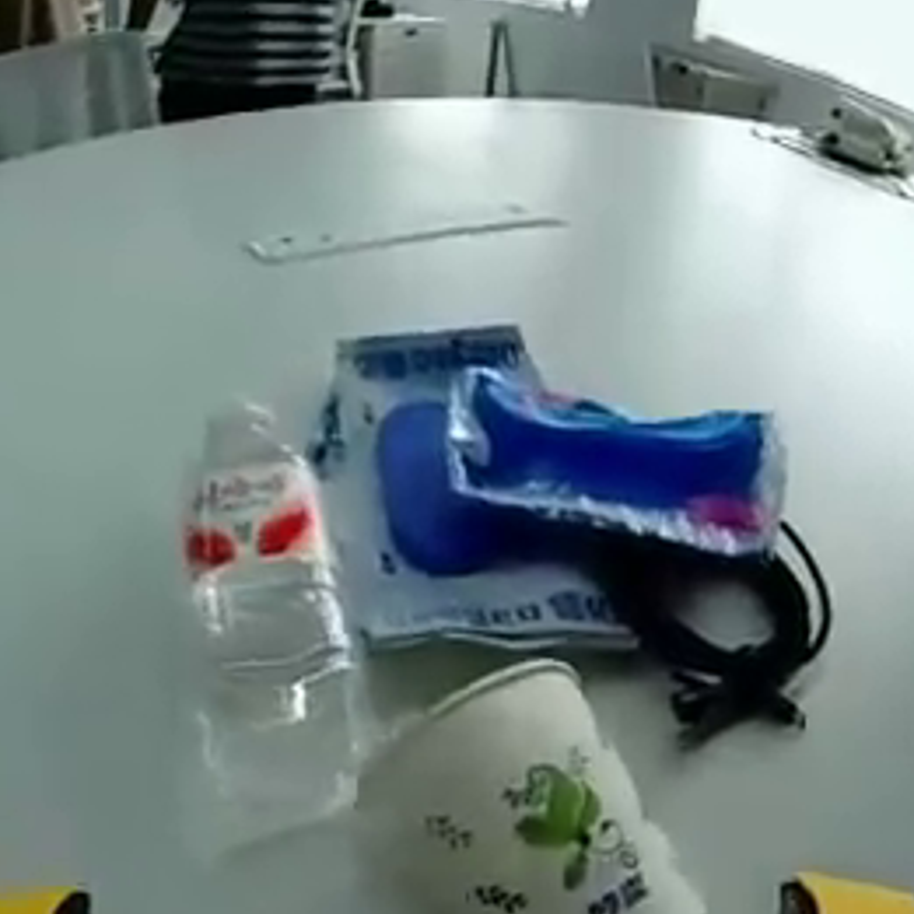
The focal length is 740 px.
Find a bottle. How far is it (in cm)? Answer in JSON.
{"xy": [285, 698], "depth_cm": 25.1}
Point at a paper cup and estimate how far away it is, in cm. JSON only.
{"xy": [495, 803], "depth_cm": 16.9}
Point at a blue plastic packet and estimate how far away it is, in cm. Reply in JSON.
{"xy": [698, 481], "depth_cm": 28.5}
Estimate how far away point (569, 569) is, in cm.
28.5
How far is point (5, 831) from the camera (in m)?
0.203
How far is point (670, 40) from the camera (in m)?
2.336
